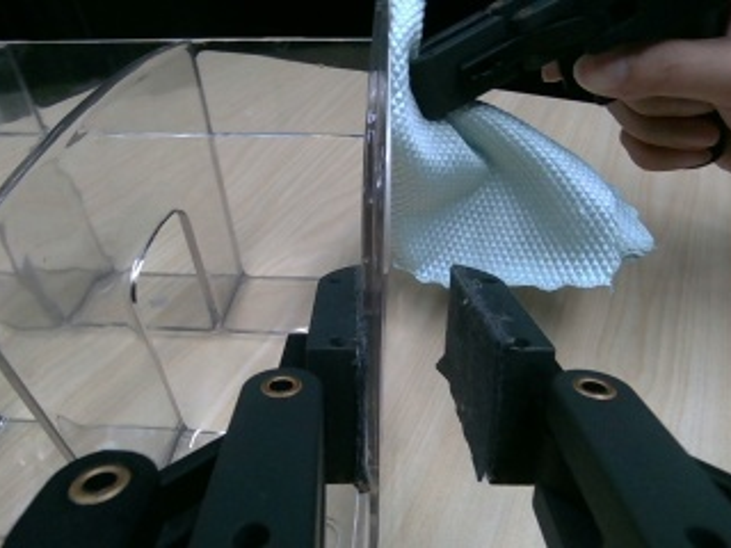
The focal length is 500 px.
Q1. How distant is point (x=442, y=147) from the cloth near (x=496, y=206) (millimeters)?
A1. 37 mm

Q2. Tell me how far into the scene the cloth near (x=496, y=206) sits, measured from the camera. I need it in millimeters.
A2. 214 mm

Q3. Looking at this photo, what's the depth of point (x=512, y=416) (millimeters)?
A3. 78 mm

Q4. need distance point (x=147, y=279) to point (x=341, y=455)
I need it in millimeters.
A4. 233 mm

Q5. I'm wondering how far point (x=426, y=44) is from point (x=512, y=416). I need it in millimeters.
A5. 161 mm

